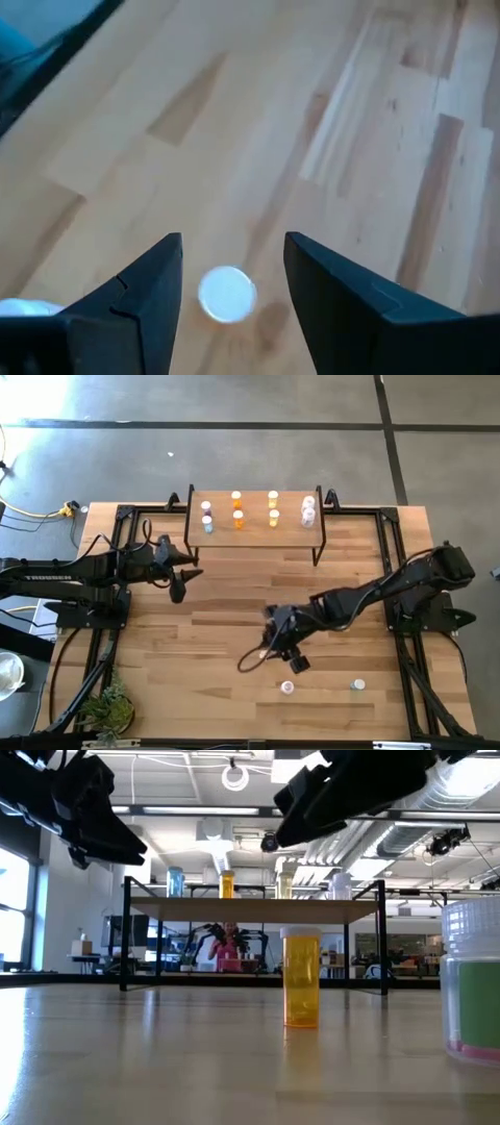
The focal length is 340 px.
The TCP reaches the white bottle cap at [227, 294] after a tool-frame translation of 0.0 cm to the left, 5.0 cm down and 3.9 cm forward.
